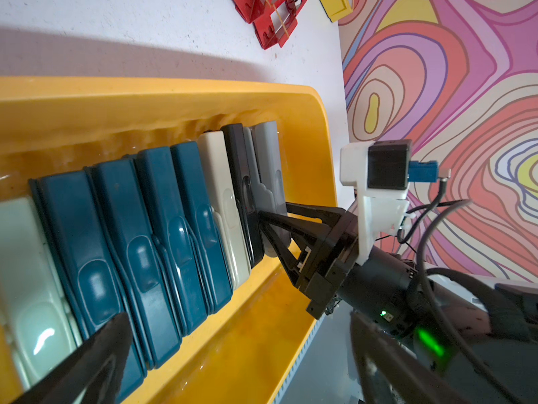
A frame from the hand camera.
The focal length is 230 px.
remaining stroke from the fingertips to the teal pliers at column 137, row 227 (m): 0.061
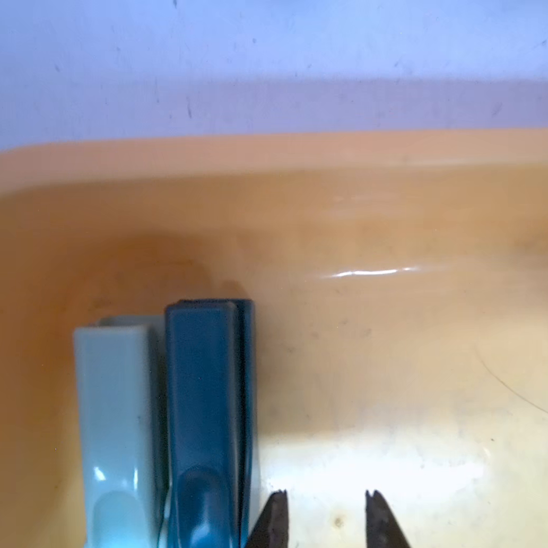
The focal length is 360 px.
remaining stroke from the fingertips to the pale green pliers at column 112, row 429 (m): 0.016
